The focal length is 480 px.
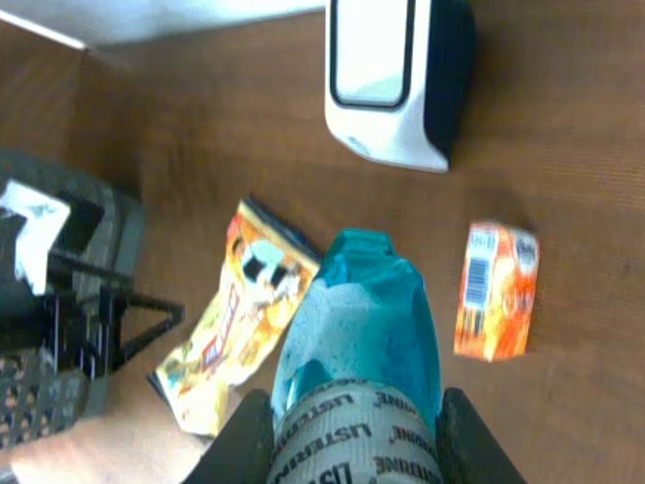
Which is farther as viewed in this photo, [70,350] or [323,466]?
[70,350]

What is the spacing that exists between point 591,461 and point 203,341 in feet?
1.16

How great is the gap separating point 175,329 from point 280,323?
8.62 inches

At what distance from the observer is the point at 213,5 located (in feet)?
1.80

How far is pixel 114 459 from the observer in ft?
2.17

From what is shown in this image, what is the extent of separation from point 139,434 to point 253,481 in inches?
24.56

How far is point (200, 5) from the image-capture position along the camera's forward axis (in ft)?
1.84

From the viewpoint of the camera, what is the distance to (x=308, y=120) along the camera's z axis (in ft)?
1.51

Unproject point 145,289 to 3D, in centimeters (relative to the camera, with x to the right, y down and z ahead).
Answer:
(-23.3, 6.3, 65.1)

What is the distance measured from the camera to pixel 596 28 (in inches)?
11.12

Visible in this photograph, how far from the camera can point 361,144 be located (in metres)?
0.36

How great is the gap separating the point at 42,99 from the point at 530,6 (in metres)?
0.89

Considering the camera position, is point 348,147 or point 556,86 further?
point 348,147

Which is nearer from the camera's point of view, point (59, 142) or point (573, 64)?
point (573, 64)

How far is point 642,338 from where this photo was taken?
248 millimetres

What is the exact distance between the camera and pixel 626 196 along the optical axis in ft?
0.86

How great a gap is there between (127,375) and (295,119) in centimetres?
42.3

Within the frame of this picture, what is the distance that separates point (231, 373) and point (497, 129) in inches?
11.95

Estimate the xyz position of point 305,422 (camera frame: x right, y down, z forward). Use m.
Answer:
(-0.003, 0.032, 0.085)

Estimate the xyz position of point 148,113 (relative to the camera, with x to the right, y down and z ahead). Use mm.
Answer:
(-251, -187, 711)

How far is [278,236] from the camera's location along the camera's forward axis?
44.6 cm

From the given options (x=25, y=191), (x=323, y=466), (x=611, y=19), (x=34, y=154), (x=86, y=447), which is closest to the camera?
(x=323, y=466)

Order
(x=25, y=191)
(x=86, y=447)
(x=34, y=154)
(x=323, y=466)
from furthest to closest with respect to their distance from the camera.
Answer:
1. (x=34, y=154)
2. (x=86, y=447)
3. (x=25, y=191)
4. (x=323, y=466)
